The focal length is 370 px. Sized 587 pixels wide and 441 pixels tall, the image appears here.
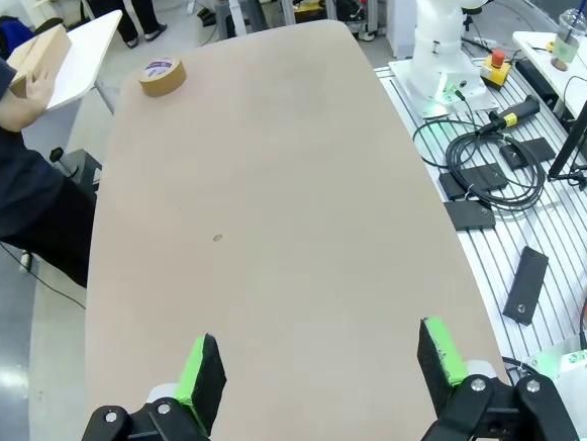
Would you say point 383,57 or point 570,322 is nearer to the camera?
point 570,322

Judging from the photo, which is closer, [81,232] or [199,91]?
[199,91]

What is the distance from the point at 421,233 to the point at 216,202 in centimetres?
33.0

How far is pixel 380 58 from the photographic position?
2.168 meters

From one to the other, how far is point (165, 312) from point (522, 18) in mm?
3524

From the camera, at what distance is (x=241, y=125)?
684 mm

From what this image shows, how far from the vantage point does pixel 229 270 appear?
1.729ft

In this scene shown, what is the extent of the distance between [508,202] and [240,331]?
1.883ft

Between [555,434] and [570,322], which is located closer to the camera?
[555,434]

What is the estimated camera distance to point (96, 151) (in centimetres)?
209.8

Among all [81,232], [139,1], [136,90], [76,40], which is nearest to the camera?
[136,90]

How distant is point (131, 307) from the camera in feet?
1.688

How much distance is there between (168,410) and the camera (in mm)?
100

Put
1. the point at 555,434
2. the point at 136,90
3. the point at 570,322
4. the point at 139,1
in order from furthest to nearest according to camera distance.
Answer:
the point at 139,1 → the point at 136,90 → the point at 570,322 → the point at 555,434

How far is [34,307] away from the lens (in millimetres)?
1539

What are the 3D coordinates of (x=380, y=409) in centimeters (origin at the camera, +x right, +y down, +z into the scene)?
(10.8, 23.3, 40.3)

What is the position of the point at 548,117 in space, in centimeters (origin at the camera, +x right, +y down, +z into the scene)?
(68.8, -28.1, 79.2)

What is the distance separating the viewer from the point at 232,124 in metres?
0.690

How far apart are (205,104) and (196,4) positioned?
10.078 ft

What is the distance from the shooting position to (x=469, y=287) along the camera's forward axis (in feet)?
1.533

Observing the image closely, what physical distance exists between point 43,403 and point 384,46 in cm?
287.1

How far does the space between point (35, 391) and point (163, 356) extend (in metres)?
1.477

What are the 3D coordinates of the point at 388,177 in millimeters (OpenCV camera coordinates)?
(155, -70, 580)
